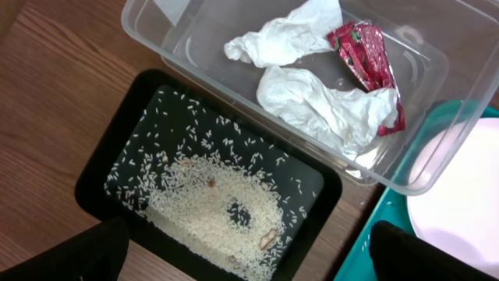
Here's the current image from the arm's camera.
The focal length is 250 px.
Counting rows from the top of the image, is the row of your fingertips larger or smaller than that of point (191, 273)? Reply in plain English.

The row number is smaller for the fingertips.

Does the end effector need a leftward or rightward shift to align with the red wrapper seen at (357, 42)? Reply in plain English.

In this image, the red wrapper seen at (357, 42) sits on the gripper's right.

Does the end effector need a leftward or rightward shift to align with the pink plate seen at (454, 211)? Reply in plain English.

In this image, the pink plate seen at (454, 211) sits on the gripper's right.

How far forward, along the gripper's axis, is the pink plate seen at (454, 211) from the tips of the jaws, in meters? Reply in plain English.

The fingertips would draw even with the pink plate seen at (454, 211) after a forward move of 0.165 m.

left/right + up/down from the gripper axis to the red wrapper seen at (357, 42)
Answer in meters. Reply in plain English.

The alignment correction needed for the red wrapper seen at (357, 42) in gripper coordinates is 0.120 m right and 0.047 m up.

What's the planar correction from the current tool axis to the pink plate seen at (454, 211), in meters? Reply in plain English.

The alignment correction needed for the pink plate seen at (454, 211) in the end effector's frame is 0.248 m right and 0.139 m down.

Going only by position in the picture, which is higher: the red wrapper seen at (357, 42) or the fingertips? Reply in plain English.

The red wrapper seen at (357, 42) is higher in the picture.

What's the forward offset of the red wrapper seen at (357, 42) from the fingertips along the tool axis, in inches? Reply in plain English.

Along the gripper's pointing direction, the red wrapper seen at (357, 42) lies ahead of the fingertips by 9.1 in.

